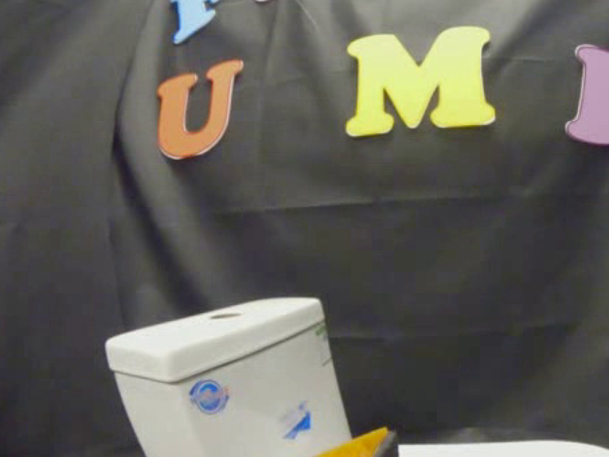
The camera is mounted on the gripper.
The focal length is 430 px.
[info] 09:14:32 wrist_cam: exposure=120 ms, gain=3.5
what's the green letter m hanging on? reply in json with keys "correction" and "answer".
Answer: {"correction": "the letter m is yellow, not green", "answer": "a dark backdrop"}
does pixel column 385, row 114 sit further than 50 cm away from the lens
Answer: yes
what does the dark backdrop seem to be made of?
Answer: wrinkled black fabric
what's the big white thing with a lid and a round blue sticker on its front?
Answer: it looks like a toilet tank.
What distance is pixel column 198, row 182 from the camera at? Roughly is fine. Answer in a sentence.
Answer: The estimated depth of pixel column 198, row 182 from the camera is 135 cm.
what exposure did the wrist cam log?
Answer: the wrist cam logged an exposure of 120 ms.
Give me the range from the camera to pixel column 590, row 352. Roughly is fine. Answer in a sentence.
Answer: From the lens, pixel column 590, row 352 is about 91 cm away.
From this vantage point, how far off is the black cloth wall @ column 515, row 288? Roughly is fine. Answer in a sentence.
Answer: Measured from the camera, the black cloth wall @ column 515, row 288 is 100 cm away.
